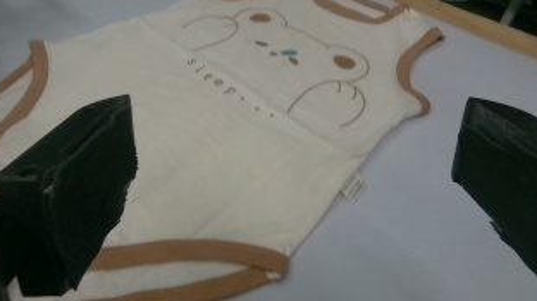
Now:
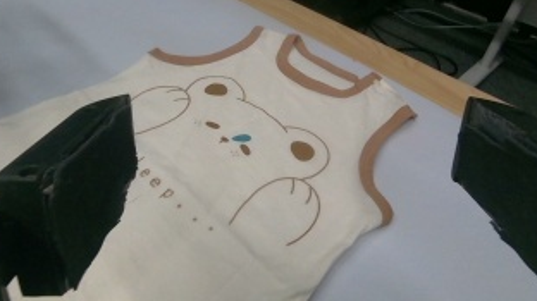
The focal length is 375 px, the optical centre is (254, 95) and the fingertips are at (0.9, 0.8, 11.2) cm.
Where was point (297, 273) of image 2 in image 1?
[352, 144]
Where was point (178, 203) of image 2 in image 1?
[241, 97]
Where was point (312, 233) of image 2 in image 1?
[361, 118]
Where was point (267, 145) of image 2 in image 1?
[312, 58]
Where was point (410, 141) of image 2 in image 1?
[441, 56]
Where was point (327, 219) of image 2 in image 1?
[373, 109]
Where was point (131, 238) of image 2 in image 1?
[205, 119]
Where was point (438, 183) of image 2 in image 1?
[469, 86]
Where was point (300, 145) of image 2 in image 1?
[341, 58]
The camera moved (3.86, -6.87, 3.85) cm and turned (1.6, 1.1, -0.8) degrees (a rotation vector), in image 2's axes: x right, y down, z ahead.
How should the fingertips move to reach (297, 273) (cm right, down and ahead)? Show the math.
Match in image 1: (352, 144)
Lens distortion: small
Corrected for the turn = (352, 144) rotated by (-1.6, -1.1, 0.8) degrees = (344, 156)
Disparity in y = 156 - 273 = -117 px
Pixels from centre = 156 - 95 = 61 px
Depth = (focal length × move down - pixels from centre × move ahead) / disparity = (375 × (-6.87) - 61 × 3.85) / (-117) = (-2576.25 - 234.85) / (-117) = -2811.1 / (-117) = 24.0 cm
Right of the camera = (x - centre x) × depth / focal length = (297 - 254) × 24.0 / 375 = 2.8 cm
Down from the camera = (y - centre y) × depth / focal length = (273 - 95) × 24.0 / 375 = 11.4 cm
Offset = (right, down, depth) - fingertips = (2.8, 11.4, 24.0) - (0.9, 0.8, 11.2) = (1.9, 10.6, 12.8) cm
Would closing now pinch that exact spot? no
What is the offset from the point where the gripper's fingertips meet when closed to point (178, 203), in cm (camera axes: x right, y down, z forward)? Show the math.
Match in image 1: (241, 97)
Lens distortion: small
Corrected for the turn = (241, 97) rotated by (-1.6, -1.1, 0.8) degrees = (234, 107)
Disparity in y = 107 - 203 = -96 px
Pixels from centre = 107 - 95 = 12 px
Depth = (focal length × move down - pixels from centre × move ahead) / disparity = (375 × (-6.87) - 12 × 3.85) / (-96) = (-2576.25 - 46.2) / (-96) = -2622.45 / (-96) = 27.3 cm
Right of the camera = (x - centre x) × depth / focal length = (178 - 254) × 27.3 / 375 = -5.5 cm
Down from the camera = (y - centre y) × depth / focal length = (203 - 95) × 27.3 / 375 = 7.9 cm
Offset = (right, down, depth) - fingertips = (-5.5, 7.9, 27.3) - (0.9, 0.8, 11.2) = (-6.4, 7.1, 16.1) cm
Would closing now pinch that exact spot? no
